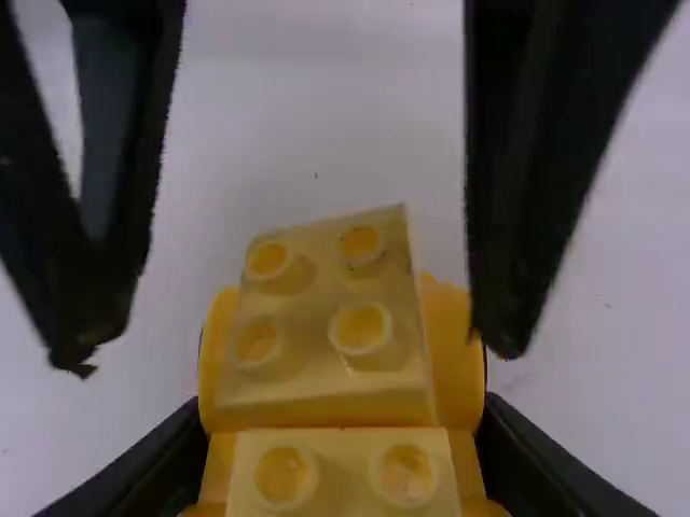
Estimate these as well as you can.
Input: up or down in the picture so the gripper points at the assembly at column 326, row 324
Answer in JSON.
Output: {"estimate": "up"}
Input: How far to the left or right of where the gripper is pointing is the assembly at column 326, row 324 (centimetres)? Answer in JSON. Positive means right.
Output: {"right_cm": -0.4}
